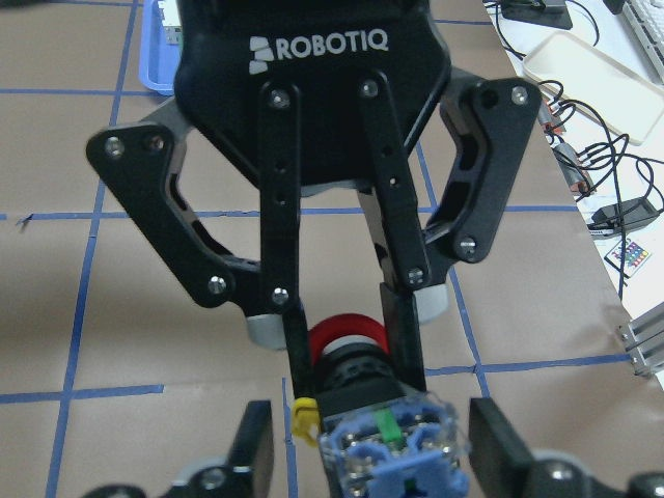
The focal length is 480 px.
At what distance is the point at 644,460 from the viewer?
56.2 cm

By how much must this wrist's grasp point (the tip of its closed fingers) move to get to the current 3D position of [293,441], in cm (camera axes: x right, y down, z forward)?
(-5.7, 15.2, 36.6)

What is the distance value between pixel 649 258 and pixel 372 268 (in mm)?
501

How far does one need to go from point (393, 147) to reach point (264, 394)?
461mm

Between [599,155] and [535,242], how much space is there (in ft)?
1.006

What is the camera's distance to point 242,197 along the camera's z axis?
27.15 inches

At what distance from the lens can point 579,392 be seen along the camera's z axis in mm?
596

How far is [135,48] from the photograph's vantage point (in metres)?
0.830

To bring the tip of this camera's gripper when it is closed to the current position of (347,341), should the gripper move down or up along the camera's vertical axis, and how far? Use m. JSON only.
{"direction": "up", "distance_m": 0.025}

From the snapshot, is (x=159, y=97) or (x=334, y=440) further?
(x=159, y=97)

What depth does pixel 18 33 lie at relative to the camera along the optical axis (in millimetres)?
816

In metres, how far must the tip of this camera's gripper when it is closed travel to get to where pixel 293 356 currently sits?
0.034

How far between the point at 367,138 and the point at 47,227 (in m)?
0.619

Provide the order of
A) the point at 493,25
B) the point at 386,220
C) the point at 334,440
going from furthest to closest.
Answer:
the point at 493,25
the point at 386,220
the point at 334,440

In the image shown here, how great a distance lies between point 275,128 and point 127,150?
4.3 cm

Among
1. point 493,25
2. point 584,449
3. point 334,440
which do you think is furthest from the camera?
point 493,25

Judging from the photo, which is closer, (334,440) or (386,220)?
(334,440)

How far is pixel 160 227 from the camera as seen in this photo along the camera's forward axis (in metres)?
0.143

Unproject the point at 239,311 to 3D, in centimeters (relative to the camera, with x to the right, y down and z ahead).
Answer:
(-11.8, 7.8, 59.7)

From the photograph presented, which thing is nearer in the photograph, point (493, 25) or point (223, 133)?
point (223, 133)

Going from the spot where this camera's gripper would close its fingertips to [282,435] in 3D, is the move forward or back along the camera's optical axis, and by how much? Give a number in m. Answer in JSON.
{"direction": "forward", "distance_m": 0.368}

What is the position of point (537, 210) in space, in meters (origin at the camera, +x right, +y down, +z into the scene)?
(0.316, -0.060, 0.748)

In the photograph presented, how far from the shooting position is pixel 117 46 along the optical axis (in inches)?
32.54

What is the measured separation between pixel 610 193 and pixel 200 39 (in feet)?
2.909

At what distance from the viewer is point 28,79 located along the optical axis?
76.3 cm

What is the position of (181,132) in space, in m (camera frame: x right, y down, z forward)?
(-0.045, -0.035, 0.143)

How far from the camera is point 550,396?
0.589 meters
